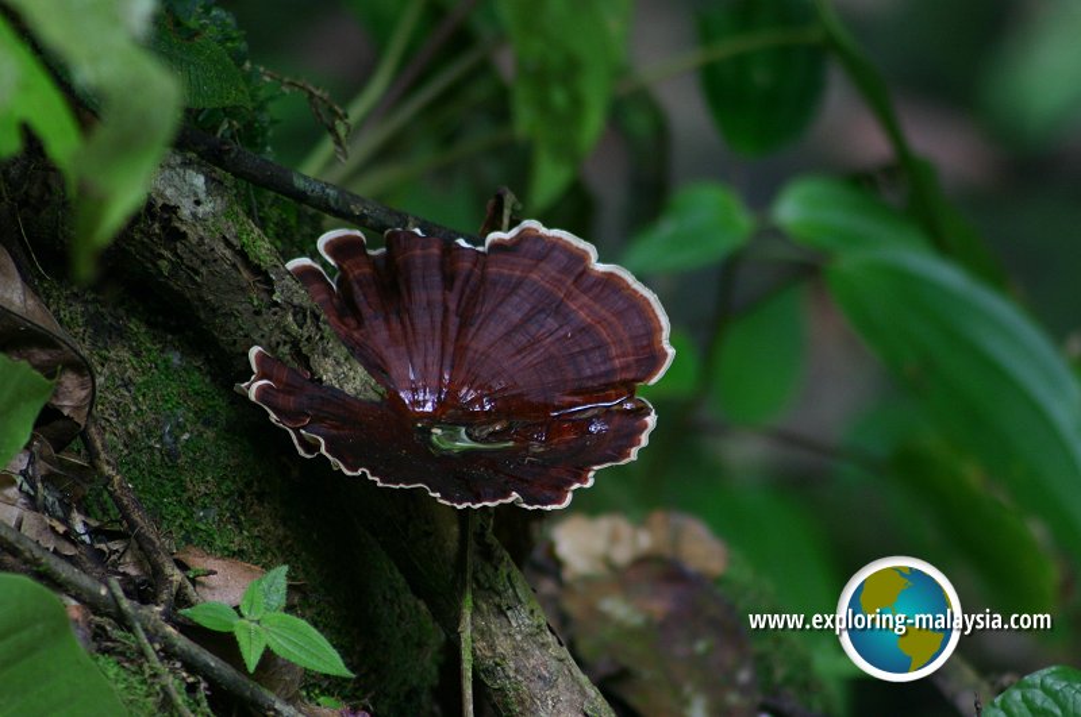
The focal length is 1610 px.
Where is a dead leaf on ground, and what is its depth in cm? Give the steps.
Location: (635, 543)
Edge pixels: (551, 542), (727, 548)
Span in the image = √((727 - 551)² + (548 - 542)²) = 176 px
Actual span ≈ 5.2 cm
Depth = focal length × actual span / span in the image = 1610 × 5.2 / 176 = 47.6 cm
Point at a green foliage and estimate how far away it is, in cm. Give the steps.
Location: (269, 627)
Edge pixels: (203, 602), (353, 675)
Span in the image = √((353 - 203)² + (675 - 602)²) = 167 px
Actual span ≈ 3.3 cm
Depth = focal length × actual span / span in the image = 1610 × 3.3 / 167 = 31.8 cm
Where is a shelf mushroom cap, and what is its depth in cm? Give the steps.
Location: (474, 363)
Edge pixels: (252, 363), (669, 363)
Span in the image = 669 - 252 = 417 px
Actual span ≈ 9.2 cm
Depth = focal length × actual span / span in the image = 1610 × 9.2 / 417 = 35.5 cm
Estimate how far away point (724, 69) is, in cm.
67.5
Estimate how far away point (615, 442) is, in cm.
33.9
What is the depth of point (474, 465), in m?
0.33
